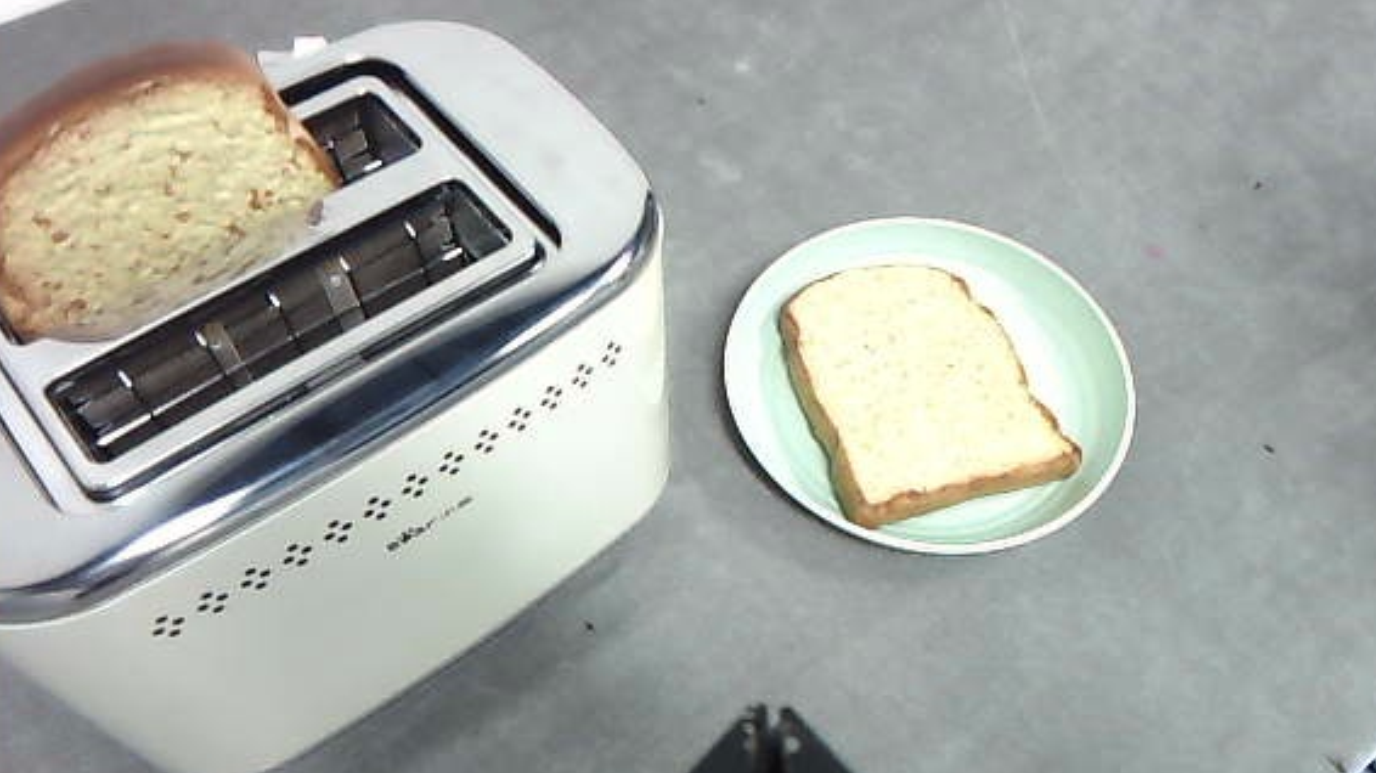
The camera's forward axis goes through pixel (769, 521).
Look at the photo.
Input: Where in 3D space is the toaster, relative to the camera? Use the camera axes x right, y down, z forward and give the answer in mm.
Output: -144, -4, 314
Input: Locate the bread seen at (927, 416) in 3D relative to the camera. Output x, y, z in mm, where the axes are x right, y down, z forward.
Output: 77, -51, 537
